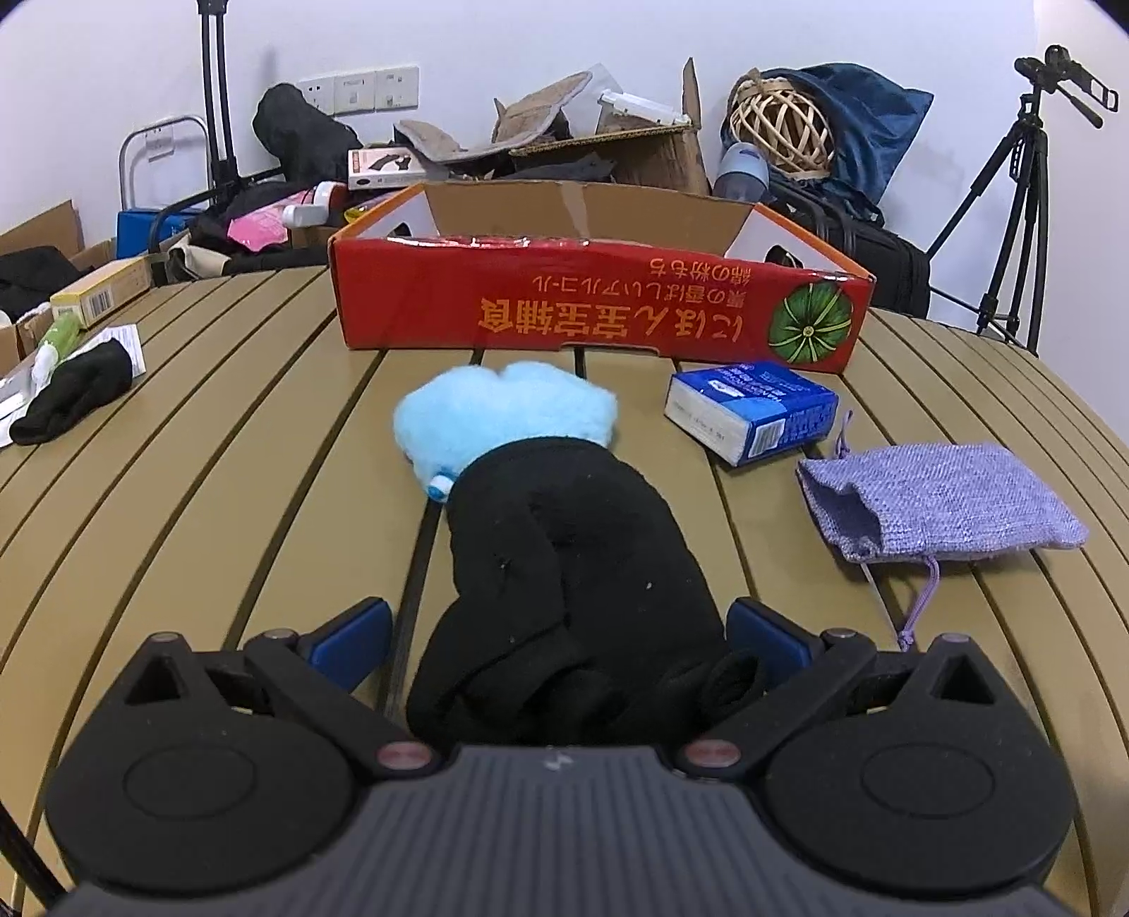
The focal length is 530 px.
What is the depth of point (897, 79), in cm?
70.2
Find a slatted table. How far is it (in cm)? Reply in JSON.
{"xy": [212, 494], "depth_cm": 20.0}
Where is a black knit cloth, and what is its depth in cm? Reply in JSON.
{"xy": [565, 586], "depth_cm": 12.3}
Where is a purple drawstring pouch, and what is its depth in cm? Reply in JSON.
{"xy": [939, 505], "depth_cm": 16.6}
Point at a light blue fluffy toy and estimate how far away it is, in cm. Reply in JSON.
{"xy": [505, 413], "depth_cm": 19.0}
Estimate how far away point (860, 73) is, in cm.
60.3
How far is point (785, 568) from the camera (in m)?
0.19
